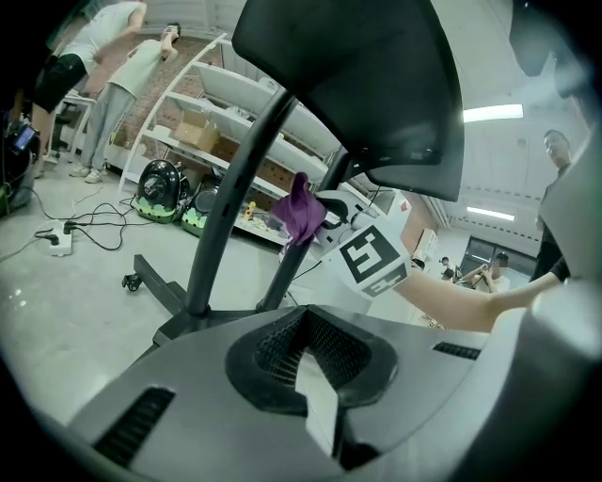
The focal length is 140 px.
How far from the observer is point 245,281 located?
0.722 metres

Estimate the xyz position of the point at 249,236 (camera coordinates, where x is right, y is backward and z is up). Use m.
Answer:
(-0.632, -1.656, 0.002)

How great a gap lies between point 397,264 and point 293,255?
26.7 cm

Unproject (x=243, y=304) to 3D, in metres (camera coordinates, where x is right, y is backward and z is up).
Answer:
(-0.250, -0.545, -0.288)

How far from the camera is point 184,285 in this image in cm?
45.4

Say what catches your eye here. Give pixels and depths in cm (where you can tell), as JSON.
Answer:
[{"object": "cloth", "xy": [302, 212], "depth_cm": 21.4}, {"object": "screen", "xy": [377, 84]}]

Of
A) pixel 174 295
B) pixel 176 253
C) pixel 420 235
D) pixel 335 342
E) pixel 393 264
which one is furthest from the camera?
pixel 420 235

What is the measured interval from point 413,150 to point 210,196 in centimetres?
113.2

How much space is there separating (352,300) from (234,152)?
80.39 inches

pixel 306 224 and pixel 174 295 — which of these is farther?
pixel 174 295

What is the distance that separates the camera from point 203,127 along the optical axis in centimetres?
82.2

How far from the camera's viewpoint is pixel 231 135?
1.384 meters

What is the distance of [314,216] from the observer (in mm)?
218

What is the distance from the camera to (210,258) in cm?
22.8

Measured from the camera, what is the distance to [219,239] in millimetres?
227

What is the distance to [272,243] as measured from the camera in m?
1.750

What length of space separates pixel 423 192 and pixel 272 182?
1.844m
